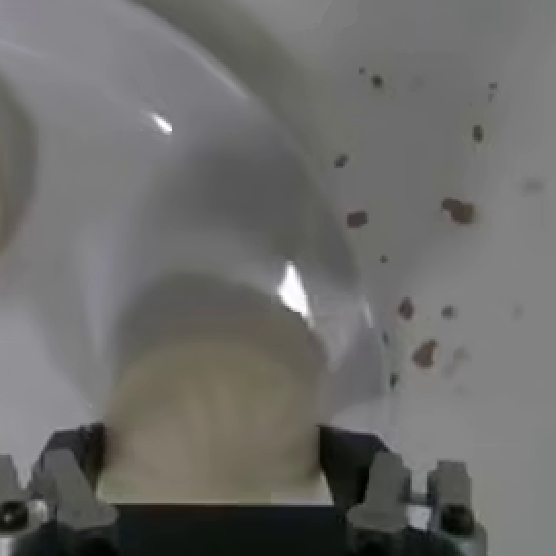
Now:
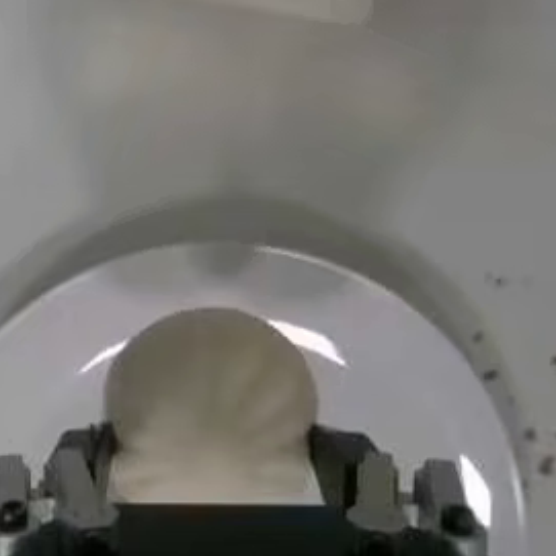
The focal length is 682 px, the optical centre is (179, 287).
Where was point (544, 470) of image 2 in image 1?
[421, 360]
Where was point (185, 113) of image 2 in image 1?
out of view
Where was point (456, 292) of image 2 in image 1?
[315, 95]
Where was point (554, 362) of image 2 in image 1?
[446, 207]
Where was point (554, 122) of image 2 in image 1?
out of view
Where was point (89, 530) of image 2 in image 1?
on the gripper
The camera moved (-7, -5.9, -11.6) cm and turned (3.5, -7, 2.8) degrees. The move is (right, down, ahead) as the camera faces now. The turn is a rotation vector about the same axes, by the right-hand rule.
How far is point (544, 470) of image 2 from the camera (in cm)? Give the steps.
Same point in image 1: (421, 360)
Lens distortion: small
Without the rotation = (421, 360) rotated by (-3.5, 7, -2.8) degrees = (527, 393)
Disparity in y = 393 - 470 = -77 px
Pixels from centre = 393 - 287 = 106 px
Depth = (focal length * move down - pixels from centre * move ahead) / disparity = (682 * (-5.9) - 106 * (-11.6)) / (-77) = (-4023.8 - (-1229.6)) / (-77) = -2794.2 / (-77) = 36.3 cm
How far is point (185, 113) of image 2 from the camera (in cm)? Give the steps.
Same point in image 1: out of view, so can't triangulate
Depth ~ 34.5 cm
